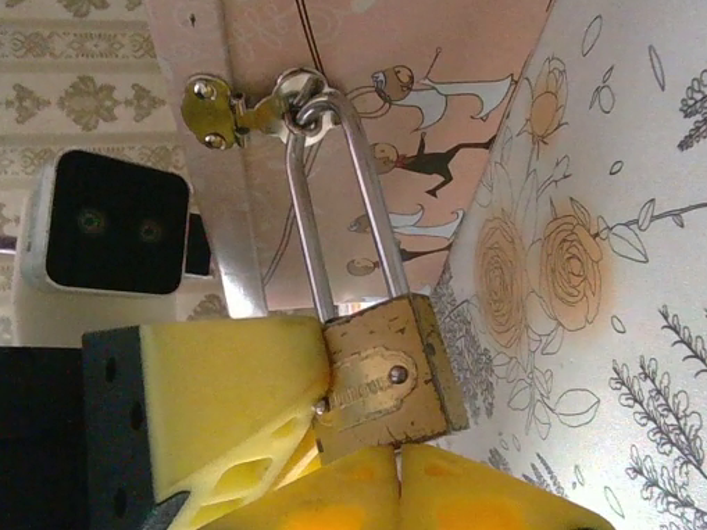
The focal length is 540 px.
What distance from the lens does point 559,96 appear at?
0.385 feet

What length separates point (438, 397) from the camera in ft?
0.296

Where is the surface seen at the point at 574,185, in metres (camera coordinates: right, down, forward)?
(0.048, -0.017, 0.113)

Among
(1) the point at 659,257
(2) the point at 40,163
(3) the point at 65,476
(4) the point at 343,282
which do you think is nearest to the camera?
(1) the point at 659,257

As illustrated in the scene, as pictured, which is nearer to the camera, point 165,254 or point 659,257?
point 659,257

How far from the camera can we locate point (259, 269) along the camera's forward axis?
18.6 centimetres

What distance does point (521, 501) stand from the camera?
6.8cm

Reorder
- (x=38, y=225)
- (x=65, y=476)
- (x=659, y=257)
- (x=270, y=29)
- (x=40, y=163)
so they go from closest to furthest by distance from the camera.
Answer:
(x=659, y=257) < (x=270, y=29) < (x=65, y=476) < (x=38, y=225) < (x=40, y=163)

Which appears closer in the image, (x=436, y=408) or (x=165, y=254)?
(x=436, y=408)

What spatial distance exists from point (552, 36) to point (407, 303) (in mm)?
71

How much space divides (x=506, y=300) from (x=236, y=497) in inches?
3.49

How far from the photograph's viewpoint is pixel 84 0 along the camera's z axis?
2.274 ft

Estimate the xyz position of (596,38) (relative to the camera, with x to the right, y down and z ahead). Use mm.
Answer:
(47, -44, 101)

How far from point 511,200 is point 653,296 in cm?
6.1

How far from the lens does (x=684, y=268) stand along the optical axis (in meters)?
0.083

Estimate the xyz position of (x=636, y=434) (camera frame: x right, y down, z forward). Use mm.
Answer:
(53, 32, 97)

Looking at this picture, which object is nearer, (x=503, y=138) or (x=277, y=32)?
(x=277, y=32)

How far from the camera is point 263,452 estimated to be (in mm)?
105

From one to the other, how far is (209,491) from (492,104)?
0.114 meters

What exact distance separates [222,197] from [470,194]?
0.255 feet

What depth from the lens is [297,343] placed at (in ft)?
0.345

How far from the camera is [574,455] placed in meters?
0.121

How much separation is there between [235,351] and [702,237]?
83 mm
